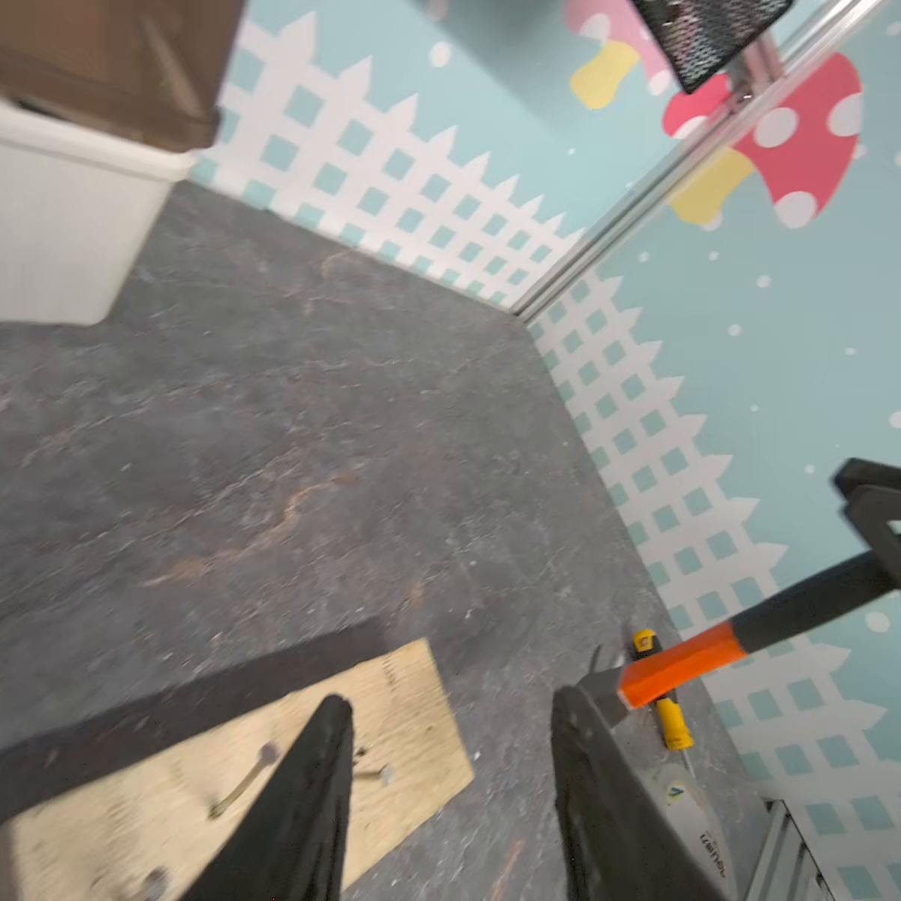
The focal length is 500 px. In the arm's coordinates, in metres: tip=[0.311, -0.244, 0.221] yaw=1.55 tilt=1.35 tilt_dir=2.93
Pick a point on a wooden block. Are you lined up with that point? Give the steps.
Wooden block: pixel (80, 849)
Spot straight below the gripper: (153, 858)
Offset right in the image ≈ -0.025 m
Offset up in the image ≈ 0.000 m
Image right, in the arm's axes = (cos(yaw), sin(yaw)) = (cos(1.55), sin(1.55)) = (0.021, 1.000)
Image up, in the arm's axes = (-sin(yaw), cos(yaw)) = (-1.000, 0.021)
Move = offset right × image right + offset up × image up = -0.025 × (0.021, 1.000) + 0.000 × (-1.000, 0.021) = (-0.001, -0.025) m
New position = tip + move = (0.311, -0.244) + (-0.001, -0.025) = (0.310, -0.269) m
Distance to move = √((-0.001)² + (-0.025)²) = 0.025 m
Lined up (within 0.02 m)? 0.025 ≥ 0.02, so no
